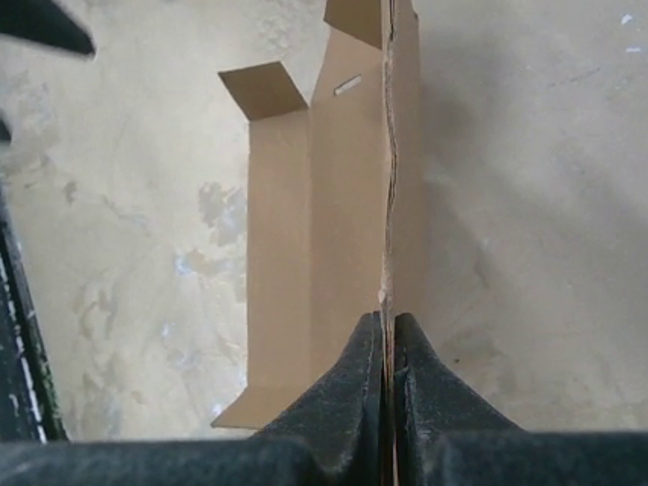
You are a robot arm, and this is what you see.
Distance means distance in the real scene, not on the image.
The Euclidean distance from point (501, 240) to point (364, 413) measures 26.4 centimeters.
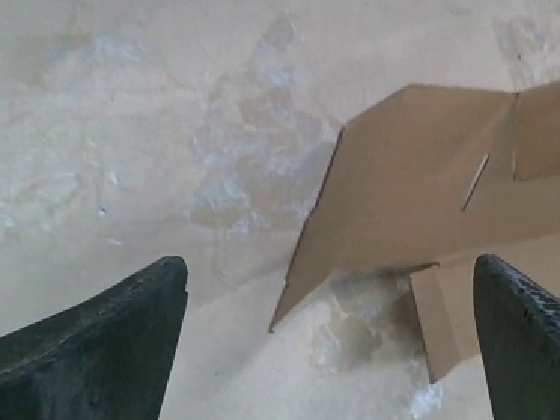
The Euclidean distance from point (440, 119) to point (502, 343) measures 11.6 centimeters.
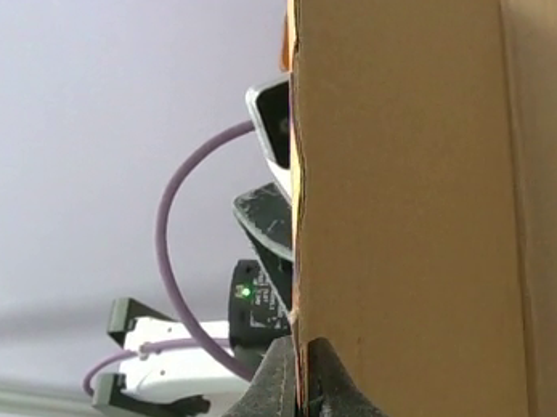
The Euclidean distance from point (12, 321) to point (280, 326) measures 62.0 centimeters.
